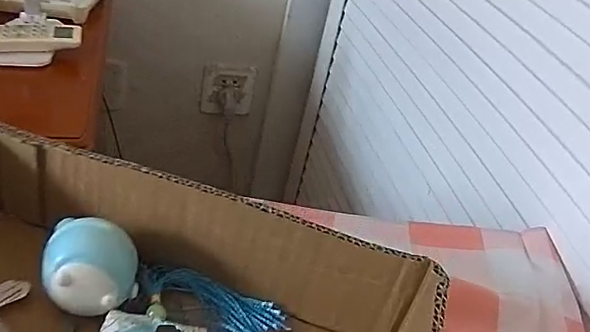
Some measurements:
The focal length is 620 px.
Operator: Before the grasp: does the round blue plush toy fit within a 2.1 cm grip aperture? Yes or no?
Robot: no
